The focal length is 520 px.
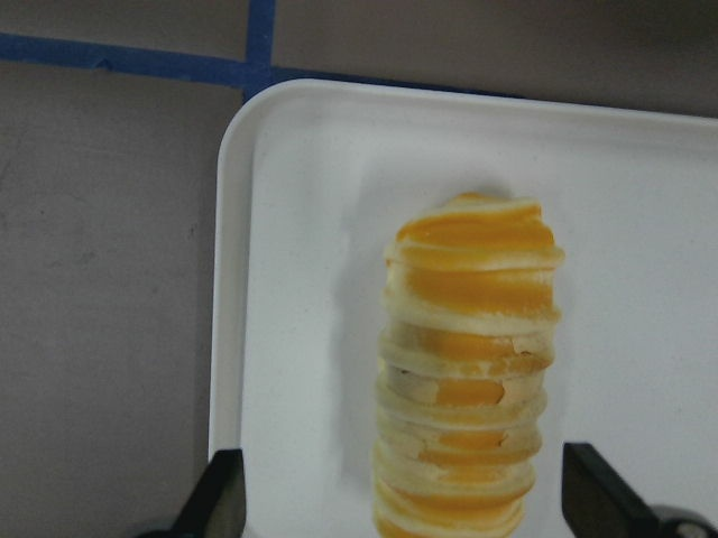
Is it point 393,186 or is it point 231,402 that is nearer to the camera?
point 393,186

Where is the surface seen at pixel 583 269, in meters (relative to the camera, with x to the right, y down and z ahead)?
(0.091, 0.000, 0.214)

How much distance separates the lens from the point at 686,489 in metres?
0.234

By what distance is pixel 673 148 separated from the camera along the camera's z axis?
7.99 inches

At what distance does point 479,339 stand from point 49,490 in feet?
0.705

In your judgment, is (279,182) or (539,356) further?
(279,182)

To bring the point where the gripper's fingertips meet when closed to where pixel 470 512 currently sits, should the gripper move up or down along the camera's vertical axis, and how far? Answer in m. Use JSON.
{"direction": "down", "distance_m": 0.033}

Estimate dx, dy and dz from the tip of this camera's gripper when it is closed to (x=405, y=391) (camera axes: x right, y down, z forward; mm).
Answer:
(4, -13, 31)

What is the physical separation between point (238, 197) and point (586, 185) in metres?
0.138

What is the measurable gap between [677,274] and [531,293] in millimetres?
78

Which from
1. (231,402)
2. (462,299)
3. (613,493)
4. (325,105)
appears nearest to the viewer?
(613,493)

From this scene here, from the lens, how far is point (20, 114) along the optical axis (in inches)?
8.21

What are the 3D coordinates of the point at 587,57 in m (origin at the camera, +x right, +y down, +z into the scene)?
(0.086, -0.081, 0.199)

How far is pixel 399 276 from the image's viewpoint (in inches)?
7.43

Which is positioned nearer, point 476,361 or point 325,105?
point 476,361

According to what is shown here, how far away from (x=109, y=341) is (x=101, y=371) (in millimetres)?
15

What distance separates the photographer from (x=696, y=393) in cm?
22.4

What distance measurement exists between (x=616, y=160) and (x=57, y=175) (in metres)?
0.225

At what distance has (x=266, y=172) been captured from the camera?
0.684 feet

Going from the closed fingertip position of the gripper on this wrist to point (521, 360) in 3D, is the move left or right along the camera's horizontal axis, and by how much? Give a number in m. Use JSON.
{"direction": "right", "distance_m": 0.044}

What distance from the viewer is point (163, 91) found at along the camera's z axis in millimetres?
205

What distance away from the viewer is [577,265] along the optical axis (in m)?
0.214

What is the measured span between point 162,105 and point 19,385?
0.465 feet

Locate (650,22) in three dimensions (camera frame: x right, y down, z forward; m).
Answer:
(0.109, -0.093, 0.196)

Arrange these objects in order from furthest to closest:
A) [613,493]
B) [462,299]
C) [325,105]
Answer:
[325,105] → [462,299] → [613,493]

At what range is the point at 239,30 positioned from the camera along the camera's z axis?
0.200 meters

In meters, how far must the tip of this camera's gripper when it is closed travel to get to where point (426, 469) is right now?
0.038
